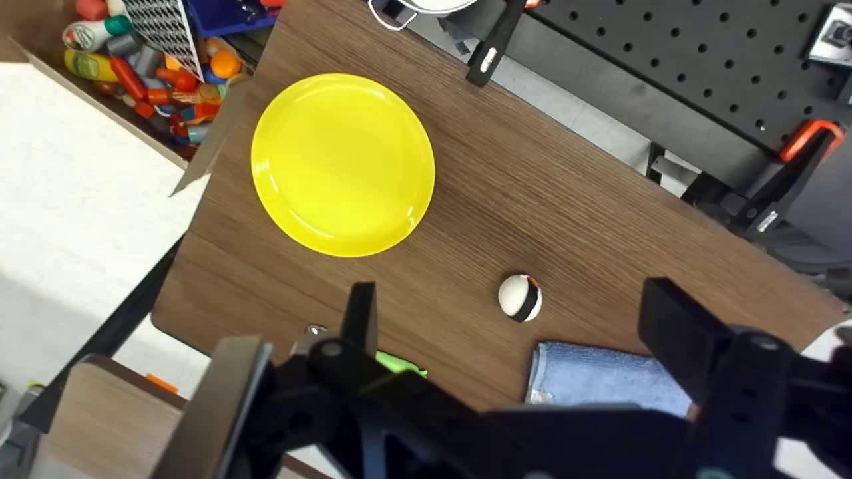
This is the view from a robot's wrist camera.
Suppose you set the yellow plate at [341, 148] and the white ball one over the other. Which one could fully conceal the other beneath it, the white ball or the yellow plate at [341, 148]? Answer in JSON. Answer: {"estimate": "the yellow plate"}
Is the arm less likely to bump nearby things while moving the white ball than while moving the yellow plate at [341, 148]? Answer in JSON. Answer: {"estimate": "yes"}
